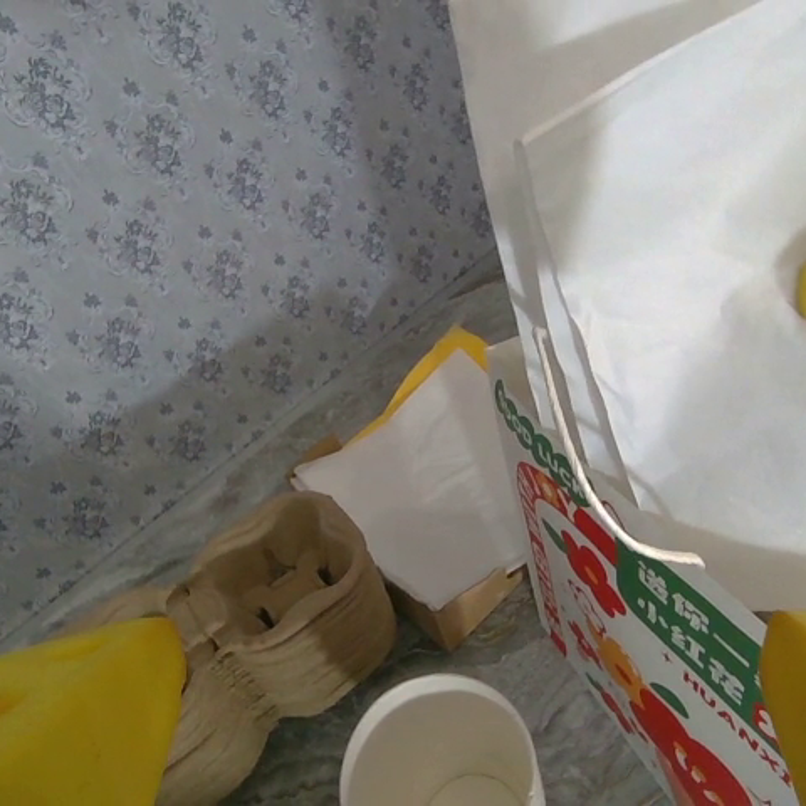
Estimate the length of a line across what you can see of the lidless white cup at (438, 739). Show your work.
True size ~ 8.4 cm
Opposite edges: (350, 739), (531, 739)
Size in the image = 531 - 350 = 181 px
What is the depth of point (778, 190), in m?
0.16
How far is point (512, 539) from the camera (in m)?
0.49
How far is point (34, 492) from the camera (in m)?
0.57
